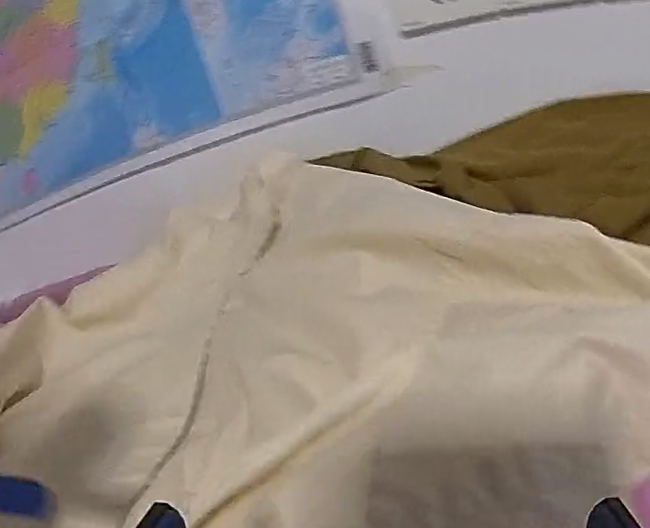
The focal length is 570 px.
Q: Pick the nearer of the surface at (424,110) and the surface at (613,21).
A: surface at (613,21)
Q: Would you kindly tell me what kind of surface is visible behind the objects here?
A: It is a plain white surface.
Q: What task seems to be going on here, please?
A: Possibly handling or sorting clothes
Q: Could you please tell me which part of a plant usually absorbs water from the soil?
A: The roots usually absorb water from the soil.
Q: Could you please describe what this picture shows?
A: A wrinkled cream piece of clothing fills much of the view, with brown fabric behind it and a colourful map on a white surface.
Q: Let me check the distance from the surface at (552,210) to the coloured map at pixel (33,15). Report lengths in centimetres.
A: 54
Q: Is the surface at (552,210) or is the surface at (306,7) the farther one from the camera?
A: surface at (306,7)
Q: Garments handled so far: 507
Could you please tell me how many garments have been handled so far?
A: So far, 507 garments have been handled.
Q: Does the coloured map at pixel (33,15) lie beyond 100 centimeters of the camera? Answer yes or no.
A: no
